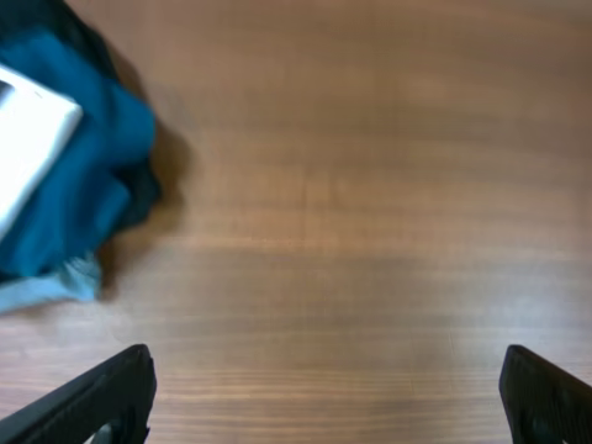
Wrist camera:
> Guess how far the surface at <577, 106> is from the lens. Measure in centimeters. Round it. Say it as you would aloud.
fifty-four centimetres
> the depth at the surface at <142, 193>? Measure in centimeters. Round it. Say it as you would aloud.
thirty-eight centimetres
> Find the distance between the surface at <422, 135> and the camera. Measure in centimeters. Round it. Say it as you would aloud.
fifty centimetres
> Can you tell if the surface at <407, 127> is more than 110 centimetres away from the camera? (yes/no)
no
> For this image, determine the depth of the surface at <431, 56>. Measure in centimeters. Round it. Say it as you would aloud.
fifty-three centimetres
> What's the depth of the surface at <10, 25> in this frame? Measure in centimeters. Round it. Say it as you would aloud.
thirty-five centimetres
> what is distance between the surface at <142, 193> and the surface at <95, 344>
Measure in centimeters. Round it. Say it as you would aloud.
fifteen centimetres
